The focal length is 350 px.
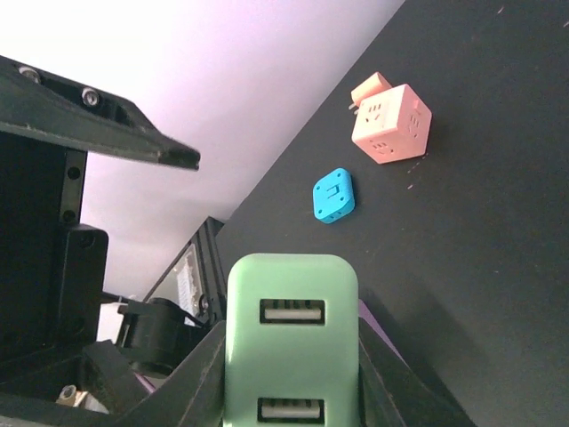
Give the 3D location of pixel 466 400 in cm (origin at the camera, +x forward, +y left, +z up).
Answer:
(25.7, -13.9, -13.9)

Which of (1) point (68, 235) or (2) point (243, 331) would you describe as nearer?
(2) point (243, 331)

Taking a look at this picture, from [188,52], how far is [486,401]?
0.579 m

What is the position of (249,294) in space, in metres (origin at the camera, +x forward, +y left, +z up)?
(0.067, 0.006, -0.015)

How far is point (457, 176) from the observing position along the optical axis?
13.45 inches

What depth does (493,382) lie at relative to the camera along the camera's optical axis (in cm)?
24.9

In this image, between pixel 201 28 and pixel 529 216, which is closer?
pixel 529 216

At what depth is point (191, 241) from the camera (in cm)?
74.9

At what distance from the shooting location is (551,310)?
0.793 ft

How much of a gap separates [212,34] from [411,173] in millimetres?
381

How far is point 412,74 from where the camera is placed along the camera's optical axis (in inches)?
17.85

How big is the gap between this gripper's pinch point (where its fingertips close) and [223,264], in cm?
53.4

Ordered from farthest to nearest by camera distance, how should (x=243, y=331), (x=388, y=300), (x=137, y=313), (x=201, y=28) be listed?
(x=201, y=28), (x=137, y=313), (x=388, y=300), (x=243, y=331)

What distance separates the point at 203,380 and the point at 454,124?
38.8 centimetres

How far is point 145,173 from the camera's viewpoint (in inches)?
25.99

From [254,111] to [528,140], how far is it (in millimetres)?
438

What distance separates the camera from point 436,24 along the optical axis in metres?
0.459

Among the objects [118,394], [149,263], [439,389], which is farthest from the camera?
[149,263]

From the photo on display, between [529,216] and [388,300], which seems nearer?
[529,216]

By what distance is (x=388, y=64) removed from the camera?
1.644 ft

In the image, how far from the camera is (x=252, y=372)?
64 millimetres

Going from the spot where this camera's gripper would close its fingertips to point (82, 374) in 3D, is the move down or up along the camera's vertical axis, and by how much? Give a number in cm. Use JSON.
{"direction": "down", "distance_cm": 3.5}

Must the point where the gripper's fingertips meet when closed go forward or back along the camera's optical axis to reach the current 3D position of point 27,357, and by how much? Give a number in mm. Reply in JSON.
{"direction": "forward", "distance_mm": 43}

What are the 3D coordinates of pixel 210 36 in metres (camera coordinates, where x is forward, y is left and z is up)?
(0.544, 0.111, 0.280)

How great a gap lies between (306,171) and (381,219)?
0.184 meters

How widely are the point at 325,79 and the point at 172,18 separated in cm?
26.9

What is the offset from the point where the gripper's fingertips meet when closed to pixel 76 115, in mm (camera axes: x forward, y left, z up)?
(2, 61, 61)
